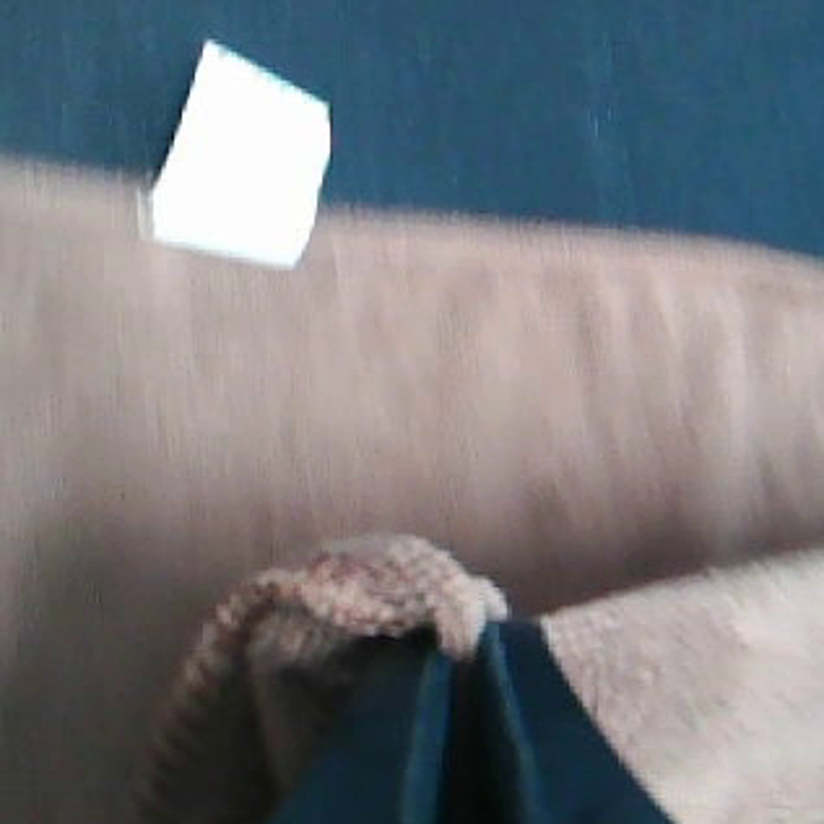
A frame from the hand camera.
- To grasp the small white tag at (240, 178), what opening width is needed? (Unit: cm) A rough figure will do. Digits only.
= 3
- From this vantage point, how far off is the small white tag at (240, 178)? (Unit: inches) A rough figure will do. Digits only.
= 10
